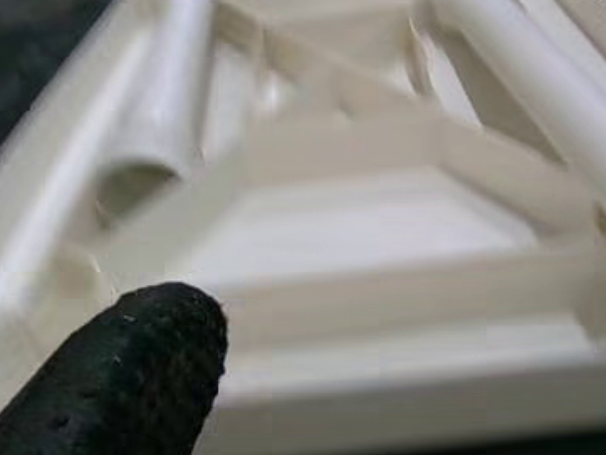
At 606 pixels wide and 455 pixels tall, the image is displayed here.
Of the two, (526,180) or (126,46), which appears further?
(126,46)

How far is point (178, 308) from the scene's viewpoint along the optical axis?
0.091 meters

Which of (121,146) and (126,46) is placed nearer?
(121,146)

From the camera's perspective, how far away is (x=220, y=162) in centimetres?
34.2

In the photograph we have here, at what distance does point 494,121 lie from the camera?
0.355 m

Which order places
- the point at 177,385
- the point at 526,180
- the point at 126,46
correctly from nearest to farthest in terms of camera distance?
1. the point at 177,385
2. the point at 526,180
3. the point at 126,46

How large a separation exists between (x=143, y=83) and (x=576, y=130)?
24.6 cm

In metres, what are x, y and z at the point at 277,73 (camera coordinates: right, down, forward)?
(-0.015, -0.096, 0.434)

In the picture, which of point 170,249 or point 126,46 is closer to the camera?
point 170,249

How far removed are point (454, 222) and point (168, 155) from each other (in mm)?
140

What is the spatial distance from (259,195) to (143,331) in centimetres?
26.3

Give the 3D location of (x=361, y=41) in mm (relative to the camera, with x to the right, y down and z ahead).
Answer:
(37, -117, 431)

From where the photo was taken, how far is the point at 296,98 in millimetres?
378

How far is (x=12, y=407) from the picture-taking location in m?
0.071

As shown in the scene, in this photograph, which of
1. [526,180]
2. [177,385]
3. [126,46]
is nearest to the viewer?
[177,385]

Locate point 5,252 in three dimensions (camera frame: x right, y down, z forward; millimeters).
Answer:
(-123, 11, 301)

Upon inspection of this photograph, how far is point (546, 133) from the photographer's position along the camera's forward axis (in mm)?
280

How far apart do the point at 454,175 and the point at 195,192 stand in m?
0.124

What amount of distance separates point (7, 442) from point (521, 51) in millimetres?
308

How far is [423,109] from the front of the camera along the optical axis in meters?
0.333

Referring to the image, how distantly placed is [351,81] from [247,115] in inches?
2.48

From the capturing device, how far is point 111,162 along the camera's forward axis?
32.9 centimetres

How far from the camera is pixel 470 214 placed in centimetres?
30.1
